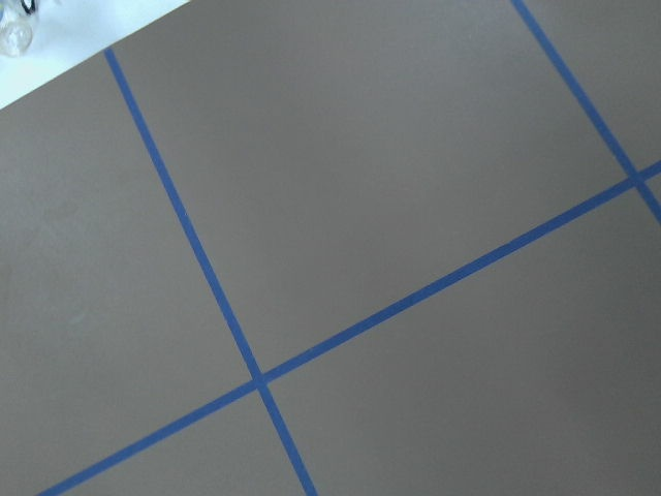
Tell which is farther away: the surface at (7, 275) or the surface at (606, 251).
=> the surface at (7, 275)
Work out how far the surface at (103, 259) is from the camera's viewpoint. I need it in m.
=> 0.50 metres
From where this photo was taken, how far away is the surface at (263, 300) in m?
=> 0.47 metres
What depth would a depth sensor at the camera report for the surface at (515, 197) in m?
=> 0.46 metres
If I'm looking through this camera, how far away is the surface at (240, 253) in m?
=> 0.48 metres
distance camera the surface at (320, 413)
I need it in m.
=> 0.45 metres
